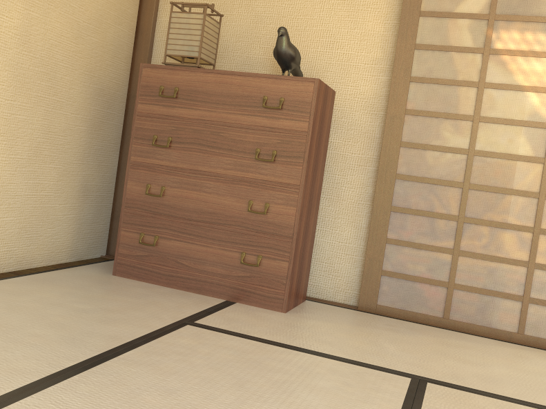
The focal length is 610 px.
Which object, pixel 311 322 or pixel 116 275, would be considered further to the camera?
pixel 116 275

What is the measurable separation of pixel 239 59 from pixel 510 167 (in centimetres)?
171

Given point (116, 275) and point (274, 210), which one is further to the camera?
point (116, 275)

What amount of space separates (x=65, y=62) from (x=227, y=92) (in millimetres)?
937

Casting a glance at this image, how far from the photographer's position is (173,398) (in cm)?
181

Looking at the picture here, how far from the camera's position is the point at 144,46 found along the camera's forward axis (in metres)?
3.93

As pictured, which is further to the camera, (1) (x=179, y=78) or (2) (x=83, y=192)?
(2) (x=83, y=192)

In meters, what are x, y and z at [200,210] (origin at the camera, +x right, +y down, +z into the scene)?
(-0.38, 0.03, 3.24)

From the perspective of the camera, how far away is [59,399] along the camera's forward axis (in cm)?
168

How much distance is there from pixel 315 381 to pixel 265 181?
1.24m

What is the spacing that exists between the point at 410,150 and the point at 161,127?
137 cm

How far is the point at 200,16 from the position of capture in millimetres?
3333

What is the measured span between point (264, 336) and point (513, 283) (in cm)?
143

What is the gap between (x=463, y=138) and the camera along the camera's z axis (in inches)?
130

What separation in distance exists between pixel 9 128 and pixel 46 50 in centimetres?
48

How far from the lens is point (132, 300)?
291 centimetres

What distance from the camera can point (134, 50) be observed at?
396 centimetres

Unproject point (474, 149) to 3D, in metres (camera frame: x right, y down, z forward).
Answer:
(1.07, -0.29, 3.27)

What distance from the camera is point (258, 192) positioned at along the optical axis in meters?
3.14

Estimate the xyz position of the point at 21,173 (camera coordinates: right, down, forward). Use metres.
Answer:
(-1.30, -0.16, 3.13)

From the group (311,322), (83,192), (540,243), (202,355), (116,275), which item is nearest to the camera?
(202,355)

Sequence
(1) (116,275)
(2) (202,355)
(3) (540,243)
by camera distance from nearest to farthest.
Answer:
(2) (202,355), (3) (540,243), (1) (116,275)

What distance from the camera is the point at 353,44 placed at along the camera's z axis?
11.7ft
